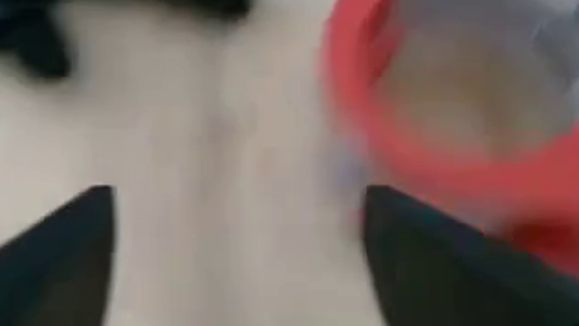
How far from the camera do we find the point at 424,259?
9.0cm

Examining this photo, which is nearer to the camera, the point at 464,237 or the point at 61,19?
the point at 464,237

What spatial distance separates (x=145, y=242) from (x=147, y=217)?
10 mm

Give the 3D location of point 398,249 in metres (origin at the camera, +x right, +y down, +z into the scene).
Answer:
(0.016, 0.013, 0.097)

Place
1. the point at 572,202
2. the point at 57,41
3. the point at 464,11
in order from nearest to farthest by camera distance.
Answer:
the point at 572,202 → the point at 464,11 → the point at 57,41

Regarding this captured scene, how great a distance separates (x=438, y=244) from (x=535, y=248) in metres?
0.108

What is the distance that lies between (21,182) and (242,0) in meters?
0.123

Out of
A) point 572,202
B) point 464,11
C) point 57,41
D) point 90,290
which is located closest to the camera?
point 90,290

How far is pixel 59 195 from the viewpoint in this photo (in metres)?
0.235

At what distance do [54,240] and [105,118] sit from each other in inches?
7.08

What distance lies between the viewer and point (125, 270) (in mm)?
223

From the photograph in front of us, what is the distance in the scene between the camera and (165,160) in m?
0.239

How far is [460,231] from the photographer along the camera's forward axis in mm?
92

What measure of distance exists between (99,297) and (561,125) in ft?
0.645

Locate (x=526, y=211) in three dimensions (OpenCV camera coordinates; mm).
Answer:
(60, 12, 168)

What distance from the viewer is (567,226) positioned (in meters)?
0.170

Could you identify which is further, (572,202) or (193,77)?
(193,77)

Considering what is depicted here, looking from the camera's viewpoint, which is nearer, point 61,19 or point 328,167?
point 328,167

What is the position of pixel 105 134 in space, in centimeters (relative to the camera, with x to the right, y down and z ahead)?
(-7.9, -1.2, 24.4)

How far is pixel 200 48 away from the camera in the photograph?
0.258 metres

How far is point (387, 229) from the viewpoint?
0.100 metres

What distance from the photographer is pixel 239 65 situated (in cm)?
25.4

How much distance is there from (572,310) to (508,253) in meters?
0.015
